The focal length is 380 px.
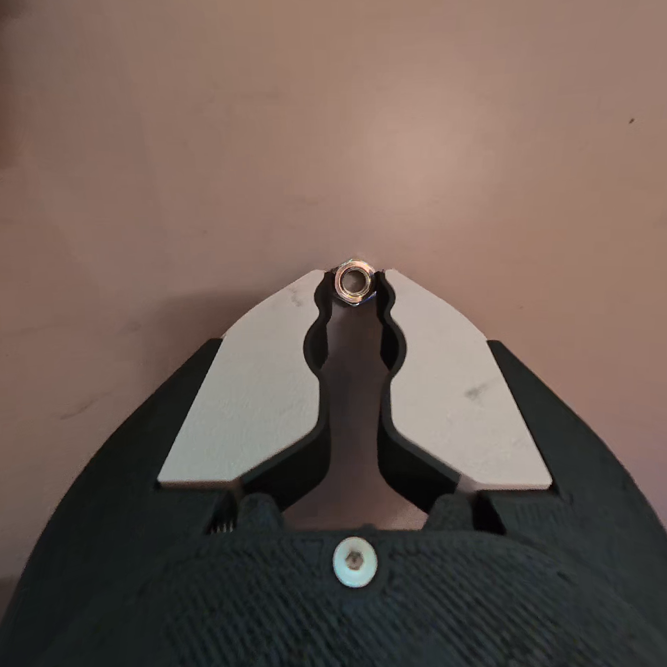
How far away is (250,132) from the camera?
0.450 ft

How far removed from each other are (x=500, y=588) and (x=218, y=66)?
0.544ft

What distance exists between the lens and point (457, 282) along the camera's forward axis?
15.2 centimetres

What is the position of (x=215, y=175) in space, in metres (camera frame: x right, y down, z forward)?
(-0.044, -0.061, 0.141)

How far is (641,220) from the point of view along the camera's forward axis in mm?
146

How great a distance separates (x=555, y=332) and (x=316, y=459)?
131 millimetres

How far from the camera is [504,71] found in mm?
132

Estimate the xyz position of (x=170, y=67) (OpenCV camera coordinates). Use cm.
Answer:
(-5.9, -9.8, 13.1)

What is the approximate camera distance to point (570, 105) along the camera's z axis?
0.135 m

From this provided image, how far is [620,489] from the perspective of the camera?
0.206 ft

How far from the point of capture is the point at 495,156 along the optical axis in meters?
0.140

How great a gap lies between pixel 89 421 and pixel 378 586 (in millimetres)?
151

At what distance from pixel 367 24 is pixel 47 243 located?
145 millimetres

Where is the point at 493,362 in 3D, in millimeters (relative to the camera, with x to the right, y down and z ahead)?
(38, 6, 87)

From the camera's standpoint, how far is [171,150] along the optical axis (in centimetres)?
13.8

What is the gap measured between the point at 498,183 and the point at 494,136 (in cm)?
1.8

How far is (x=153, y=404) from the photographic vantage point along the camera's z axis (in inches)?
3.18
